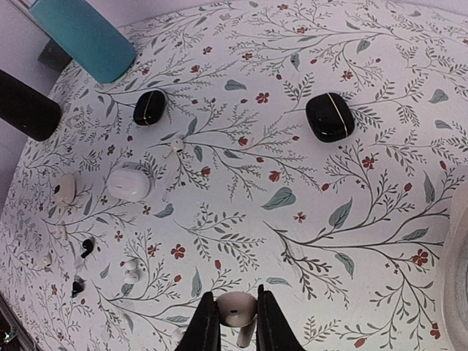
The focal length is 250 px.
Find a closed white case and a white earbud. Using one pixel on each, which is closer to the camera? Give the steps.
Closed white case: pixel (128, 183), depth ≈ 28.0 cm
White earbud: pixel (235, 308), depth ≈ 7.9 cm
Compare the depths: 7.9 < 28.0
Closer: white earbud
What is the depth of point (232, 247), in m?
0.238
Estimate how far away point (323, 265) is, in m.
0.205
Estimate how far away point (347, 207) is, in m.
0.215
